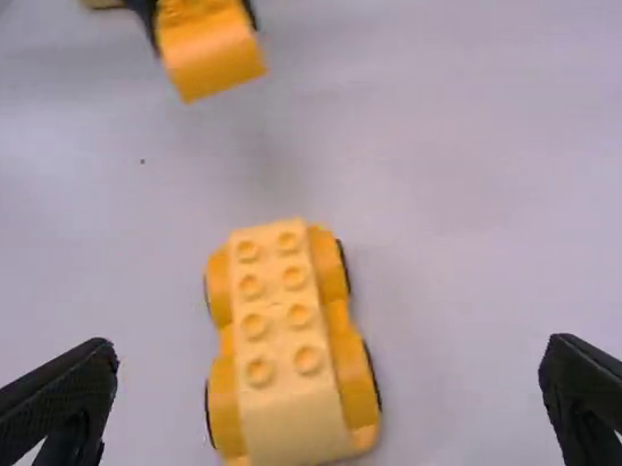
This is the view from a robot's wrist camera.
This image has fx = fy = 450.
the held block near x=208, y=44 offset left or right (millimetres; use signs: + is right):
-42
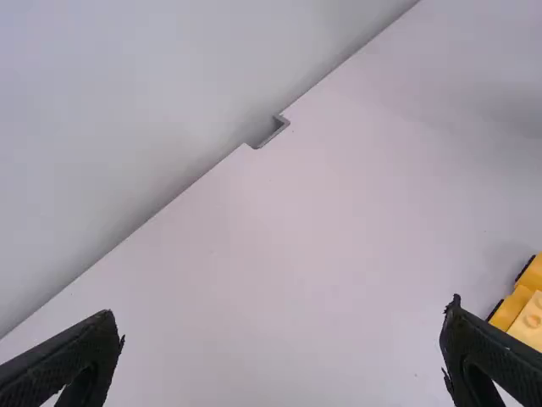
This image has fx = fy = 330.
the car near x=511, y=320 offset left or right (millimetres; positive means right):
166
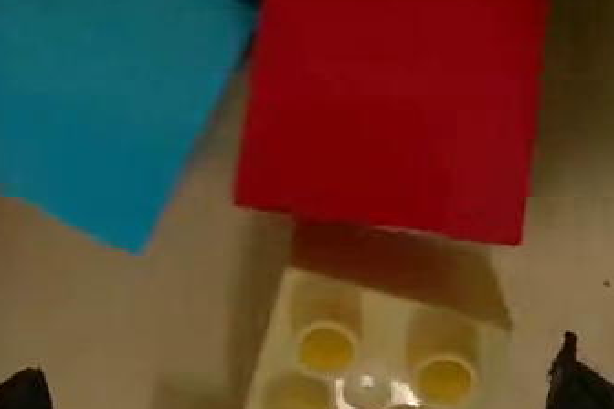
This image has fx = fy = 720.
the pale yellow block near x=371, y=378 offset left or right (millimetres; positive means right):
10
